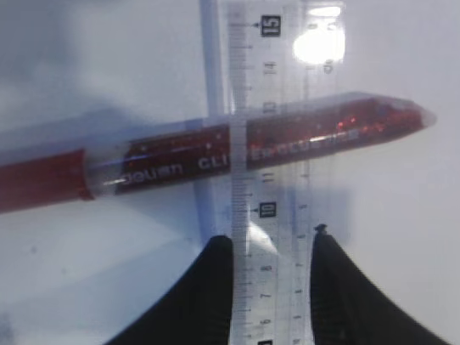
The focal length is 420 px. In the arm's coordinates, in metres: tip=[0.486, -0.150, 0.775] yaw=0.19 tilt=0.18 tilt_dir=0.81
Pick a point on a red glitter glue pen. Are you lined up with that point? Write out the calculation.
Red glitter glue pen: pixel (249, 148)
Going straight down, the gripper lands at: (269, 254)
Offset right in the picture ≈ -0.007 m
Offset up in the picture ≈ 0.035 m
Picture right, in the arm's axes = (cos(yaw), sin(yaw)) = (cos(0.19), sin(0.19)) = (0.982, 0.189)
Picture up, in the arm's axes = (-sin(yaw), cos(yaw)) = (-0.189, 0.982)
Move = offset right × picture right + offset up × picture up = -0.007 × (0.982, 0.189) + 0.035 × (-0.189, 0.982) = (-0.013, 0.033) m
New position = tip + move = (0.486, -0.150) + (-0.013, 0.033) = (0.473, -0.117) m
Distance to move = √((-0.013)² + 0.033²) = 0.035 m
Lined up (within 0.02 m)? 0.035 ≥ 0.02, so no
